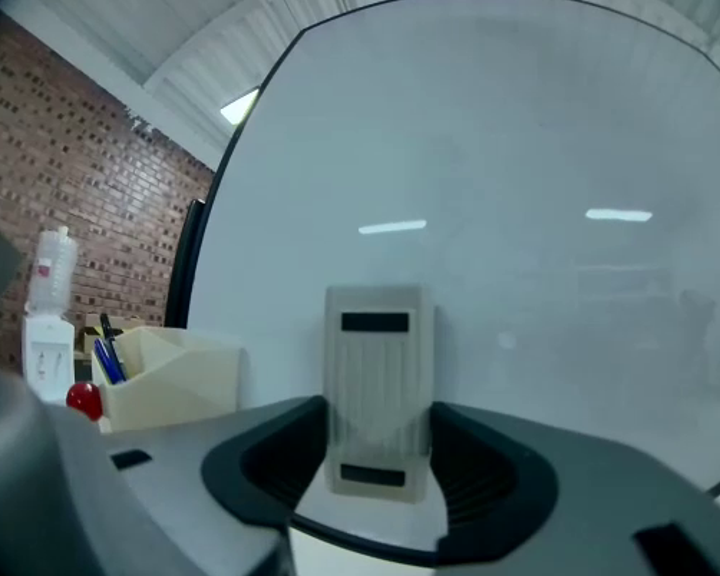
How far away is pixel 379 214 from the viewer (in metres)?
0.15

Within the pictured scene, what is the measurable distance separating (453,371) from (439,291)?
5.0cm

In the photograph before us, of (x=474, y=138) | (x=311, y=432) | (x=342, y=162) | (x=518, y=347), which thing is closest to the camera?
(x=311, y=432)

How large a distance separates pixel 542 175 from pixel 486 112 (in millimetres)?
78

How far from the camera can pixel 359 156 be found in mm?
174

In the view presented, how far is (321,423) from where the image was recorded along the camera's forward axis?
0.09 m

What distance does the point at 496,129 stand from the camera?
132 millimetres

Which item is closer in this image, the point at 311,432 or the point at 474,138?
the point at 311,432

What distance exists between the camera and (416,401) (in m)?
0.09

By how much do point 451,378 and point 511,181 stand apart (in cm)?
14.0

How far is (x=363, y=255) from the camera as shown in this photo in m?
0.15

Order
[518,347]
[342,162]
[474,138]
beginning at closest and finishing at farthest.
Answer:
[518,347] → [474,138] → [342,162]

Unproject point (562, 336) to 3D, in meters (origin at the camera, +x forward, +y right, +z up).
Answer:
(0.096, 0.119, -0.029)

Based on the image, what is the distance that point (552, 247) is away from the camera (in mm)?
106

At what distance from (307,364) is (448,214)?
146 mm

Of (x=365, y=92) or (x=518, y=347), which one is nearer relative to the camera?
(x=518, y=347)

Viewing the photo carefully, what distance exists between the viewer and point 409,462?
0.08 m

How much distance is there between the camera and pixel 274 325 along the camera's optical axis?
0.558 feet

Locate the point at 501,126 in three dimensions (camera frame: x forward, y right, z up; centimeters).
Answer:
(13.1, 11.2, 13.3)

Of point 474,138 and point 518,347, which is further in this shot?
point 474,138

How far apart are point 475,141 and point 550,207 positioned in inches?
3.03

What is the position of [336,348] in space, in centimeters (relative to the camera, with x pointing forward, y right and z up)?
(9.6, -1.1, -2.7)

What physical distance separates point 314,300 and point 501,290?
127 millimetres
